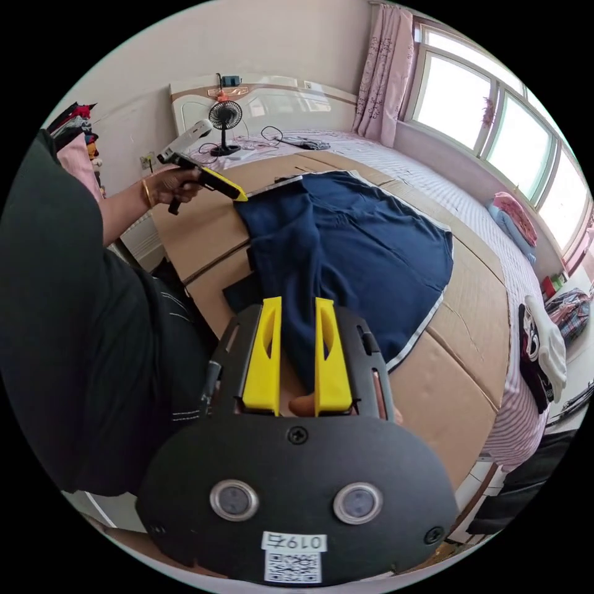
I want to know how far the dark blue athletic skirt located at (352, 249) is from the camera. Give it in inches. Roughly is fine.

13 inches

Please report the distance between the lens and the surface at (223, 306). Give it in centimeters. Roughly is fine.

27 centimeters

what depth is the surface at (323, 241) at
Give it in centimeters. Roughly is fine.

34 centimeters

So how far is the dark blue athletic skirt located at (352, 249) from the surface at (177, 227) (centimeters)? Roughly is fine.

44 centimeters

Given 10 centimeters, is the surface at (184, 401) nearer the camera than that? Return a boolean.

false

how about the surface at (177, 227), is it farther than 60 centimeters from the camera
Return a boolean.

false

